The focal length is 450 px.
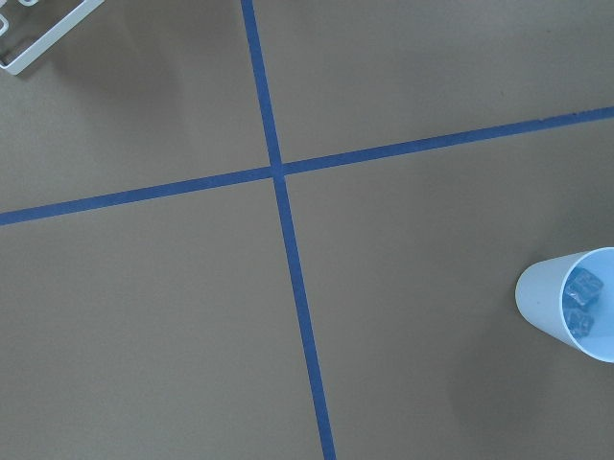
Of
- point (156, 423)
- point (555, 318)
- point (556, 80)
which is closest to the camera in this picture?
point (555, 318)

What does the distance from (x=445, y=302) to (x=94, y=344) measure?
29.4cm

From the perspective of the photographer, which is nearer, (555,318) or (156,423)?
(555,318)

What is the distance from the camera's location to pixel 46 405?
0.362 meters

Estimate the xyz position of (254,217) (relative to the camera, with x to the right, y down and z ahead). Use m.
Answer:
(-0.044, -0.013, 0.375)

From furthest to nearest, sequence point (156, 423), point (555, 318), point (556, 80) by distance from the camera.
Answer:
point (556, 80)
point (156, 423)
point (555, 318)

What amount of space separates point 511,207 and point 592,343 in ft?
0.402

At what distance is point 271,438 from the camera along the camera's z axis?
0.367 metres

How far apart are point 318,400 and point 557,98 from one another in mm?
333

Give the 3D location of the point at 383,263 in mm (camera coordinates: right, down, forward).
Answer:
(64, 26, 377)

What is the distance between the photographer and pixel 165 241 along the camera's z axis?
0.371m

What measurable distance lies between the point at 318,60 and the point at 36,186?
0.259 meters

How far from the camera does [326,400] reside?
0.370m

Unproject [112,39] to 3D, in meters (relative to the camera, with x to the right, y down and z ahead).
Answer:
(-0.165, -0.164, 0.378)

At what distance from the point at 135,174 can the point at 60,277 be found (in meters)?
0.104

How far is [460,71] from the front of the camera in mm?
387

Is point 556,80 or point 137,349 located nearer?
point 137,349

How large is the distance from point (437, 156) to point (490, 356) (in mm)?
175

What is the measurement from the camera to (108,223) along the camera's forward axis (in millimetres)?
371

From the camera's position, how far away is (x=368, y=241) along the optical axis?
378 millimetres

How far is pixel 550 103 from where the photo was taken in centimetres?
38.9

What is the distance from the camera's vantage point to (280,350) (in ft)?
1.216

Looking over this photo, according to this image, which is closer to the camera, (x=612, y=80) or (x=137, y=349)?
(x=137, y=349)
